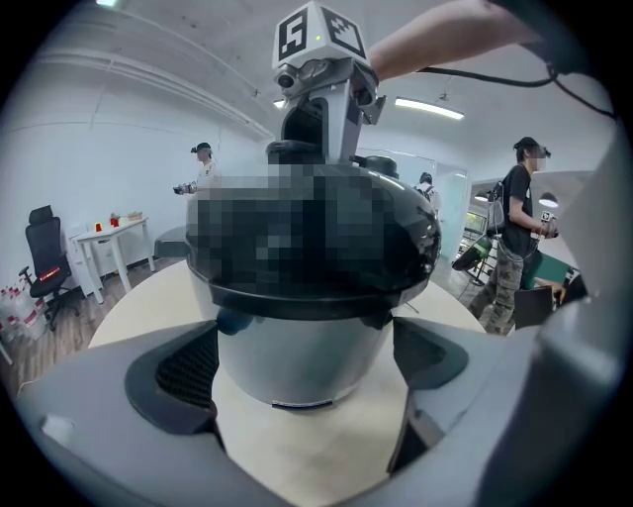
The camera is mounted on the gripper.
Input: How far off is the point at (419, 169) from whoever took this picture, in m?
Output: 2.937 meters
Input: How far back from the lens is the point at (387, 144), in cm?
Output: 297.2 centimeters
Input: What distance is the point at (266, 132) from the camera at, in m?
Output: 3.272 meters
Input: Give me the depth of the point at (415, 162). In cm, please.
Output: 291.6 centimeters
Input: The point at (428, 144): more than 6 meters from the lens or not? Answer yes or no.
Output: no
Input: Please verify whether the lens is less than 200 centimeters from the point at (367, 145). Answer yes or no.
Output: no
